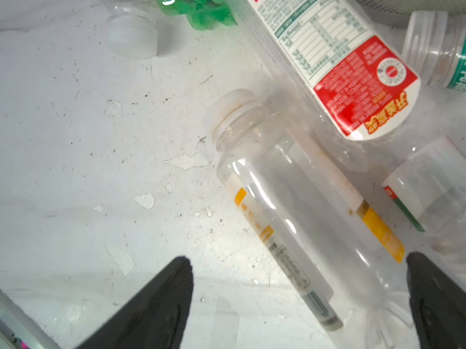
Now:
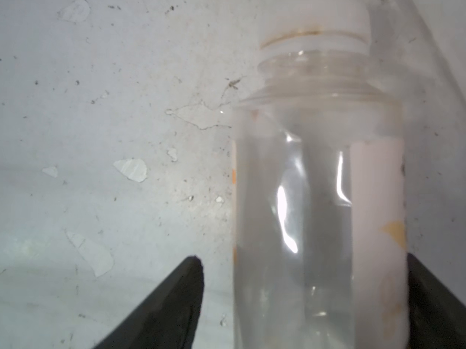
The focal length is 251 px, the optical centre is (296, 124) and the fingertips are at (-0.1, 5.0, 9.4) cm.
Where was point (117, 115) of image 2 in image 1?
[137, 168]
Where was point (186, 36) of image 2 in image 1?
[174, 115]
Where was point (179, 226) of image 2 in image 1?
[173, 235]
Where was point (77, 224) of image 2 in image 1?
[113, 241]
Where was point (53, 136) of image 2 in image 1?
[100, 186]
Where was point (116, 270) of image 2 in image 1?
[136, 269]
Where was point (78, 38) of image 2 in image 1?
[114, 124]
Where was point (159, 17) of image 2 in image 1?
[159, 105]
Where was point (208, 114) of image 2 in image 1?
[188, 160]
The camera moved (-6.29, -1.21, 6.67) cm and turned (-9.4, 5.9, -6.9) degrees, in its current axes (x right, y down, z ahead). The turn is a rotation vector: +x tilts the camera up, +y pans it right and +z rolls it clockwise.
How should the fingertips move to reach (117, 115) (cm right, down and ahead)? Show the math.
In image 1: (137, 168)
Lens distortion: small
Corrected for the turn = (137, 168) rotated by (9.4, -5.9, 6.9) degrees = (98, 106)
Shift in x = 98 - 117 = -19 px
Pixels from centre = 98 - 296 = -198 px
Depth = (focal length * move right - pixels from centre * move ahead) / shift = (251 * (-6.29) - (-198) * 6.67) / (-19) = (-1578.79 - (-1320.66)) / (-19) = -258.13 / (-19) = 13.6 cm
Right of the camera = (x - centre x) * depth / focal length = (117 - 296) * 13.6 / 251 = -9.7 cm
Down from the camera = (y - centre y) * depth / focal length = (115 - 124) * 13.6 / 251 = -0.5 cm
From the fingertips = (right, down, depth) - fingertips = (-9.7, -0.5, 13.6) - (-0.1, 5.0, 9.4) = (-9.6, -5.5, 4.2) cm
If I closed now, would that point be between the fingertips? no
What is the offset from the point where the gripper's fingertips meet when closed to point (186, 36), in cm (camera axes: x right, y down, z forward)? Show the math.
In image 1: (174, 115)
Lens distortion: small
Corrected for the turn = (174, 115) rotated by (9.4, -5.9, 6.9) degrees = (141, 54)
Shift in x = 141 - 186 = -45 px
Pixels from centre = 141 - 296 = -155 px
Depth = (focal length * move right - pixels from centre * move ahead) / shift = (251 * (-6.29) - (-155) * 6.67) / (-45) = (-1578.79 - (-1033.85)) / (-45) = -544.94 / (-45) = 12.1 cm
Right of the camera: about -5.3 cm
Down from the camera: about -4.0 cm
From the fingertips = (right, down, depth) - fingertips = (-5.3, -4.0, 12.1) - (-0.1, 5.0, 9.4) = (-5.2, -9.0, 2.7) cm
If I closed now, would that point be between the fingertips? no
